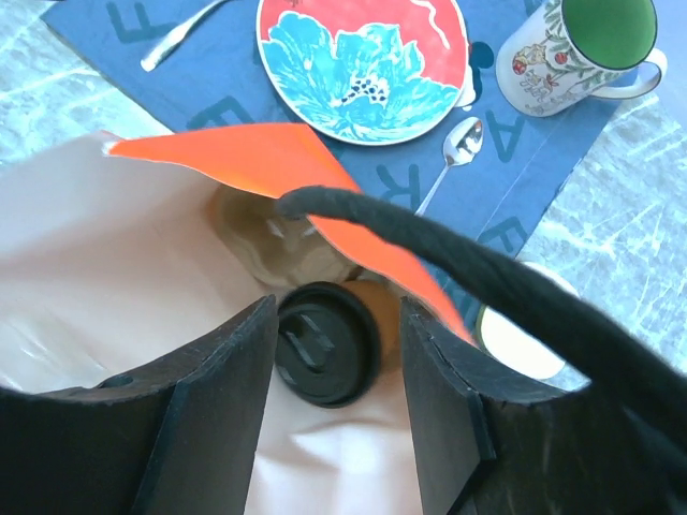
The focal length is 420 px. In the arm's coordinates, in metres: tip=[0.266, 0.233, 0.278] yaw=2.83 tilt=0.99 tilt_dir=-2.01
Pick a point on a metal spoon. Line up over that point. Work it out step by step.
Metal spoon: at (177, 34)
Going straight down, the gripper lands at: (295, 302)
Offset right in the picture ~ -0.119 m
Offset up in the picture ~ 0.255 m
Picture right, in the arm's axes = (cos(yaw), sin(yaw)) = (cos(2.83), sin(2.83)) = (-0.952, 0.307)
Picture up, in the arm's axes = (-sin(yaw), cos(yaw)) = (-0.307, -0.952)
Move = offset right * picture right + offset up * picture up = -0.119 * (-0.952, 0.307) + 0.255 * (-0.307, -0.952) = (0.035, -0.279) m
Target = tip + move = (0.266, 0.233) + (0.035, -0.279) = (0.301, -0.046) m
Length of the move = sqrt(0.035**2 + (-0.279)**2) = 0.281 m
Already lined up (within 0.02 m)? 0.281 >= 0.02, so no
